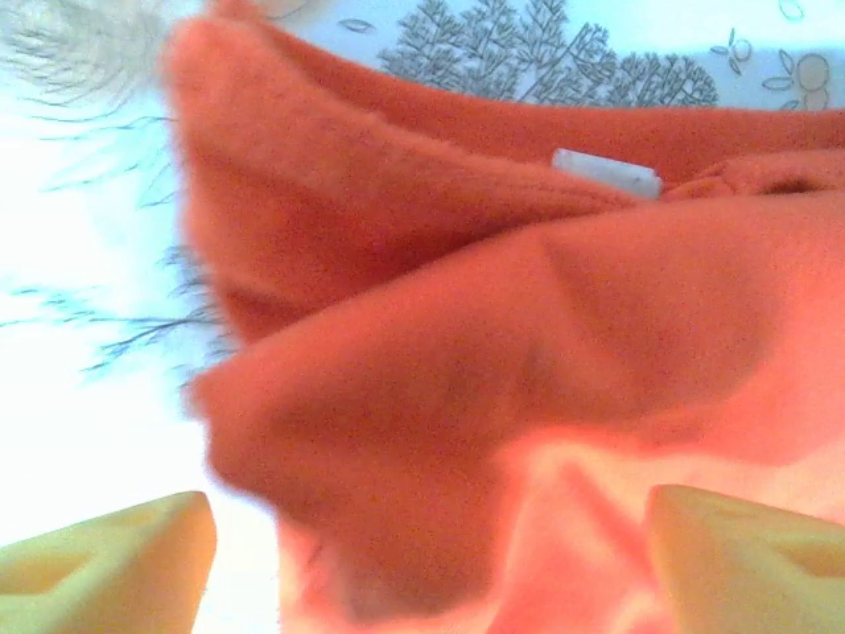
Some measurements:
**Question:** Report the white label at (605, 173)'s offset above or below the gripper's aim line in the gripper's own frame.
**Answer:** Up: 5.1cm.

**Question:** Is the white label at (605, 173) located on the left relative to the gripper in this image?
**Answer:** No.

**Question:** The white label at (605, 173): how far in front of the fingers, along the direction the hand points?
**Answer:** 5.3cm.

